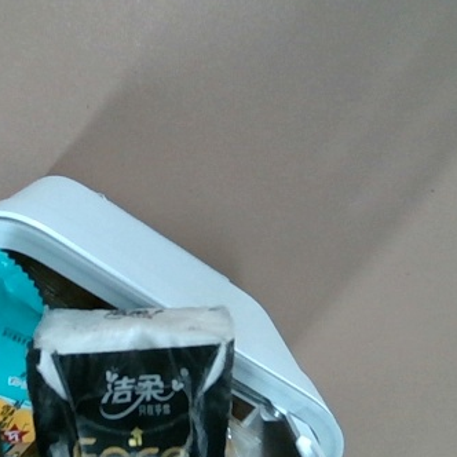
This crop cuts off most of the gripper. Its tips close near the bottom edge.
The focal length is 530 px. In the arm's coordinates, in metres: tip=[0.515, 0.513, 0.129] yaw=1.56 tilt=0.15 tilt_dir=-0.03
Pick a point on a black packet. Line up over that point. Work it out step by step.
Black packet: pixel (132, 435)
Where the gripper would land: (132, 438)
Error right in the picture ~ 0.002 m
Error up in the picture ~ 0.017 m
Picture right, in the arm's axes = (cos(yaw), sin(yaw)) = (cos(1.56), sin(1.56)) = (0.011, 1.000)
Picture up, in the arm's axes = (-sin(yaw), cos(yaw)) = (-1.000, 0.011)
Move = error right * picture right + error up * picture up = 0.002 * (0.011, 1.000) + 0.017 * (-1.000, 0.011) = (-0.017, 0.002) m
New position = tip + move = (0.515, 0.513) + (-0.017, 0.002) = (0.498, 0.515) m
Length of the move = sqrt((-0.017)**2 + 0.002**2) = 0.017 m
Lined up to begin with (within 0.02 m)? 0.017 < 0.02, so yes
